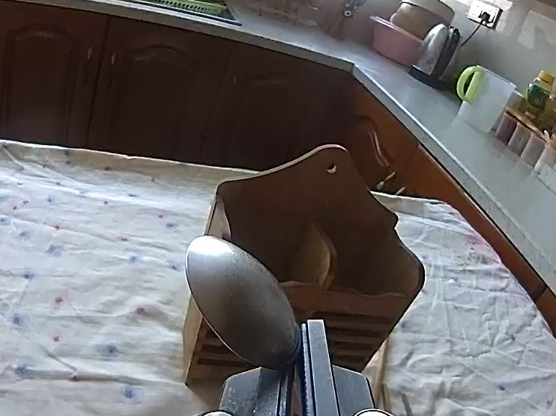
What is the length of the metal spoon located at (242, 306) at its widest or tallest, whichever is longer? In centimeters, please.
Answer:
3.5 centimeters
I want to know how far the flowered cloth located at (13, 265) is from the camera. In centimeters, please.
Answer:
35.4 centimeters
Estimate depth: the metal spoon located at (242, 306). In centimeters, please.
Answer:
9.2 centimeters
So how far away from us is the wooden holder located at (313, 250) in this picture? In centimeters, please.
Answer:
31.8 centimeters
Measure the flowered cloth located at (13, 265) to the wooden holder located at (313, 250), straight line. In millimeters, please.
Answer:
262 millimeters
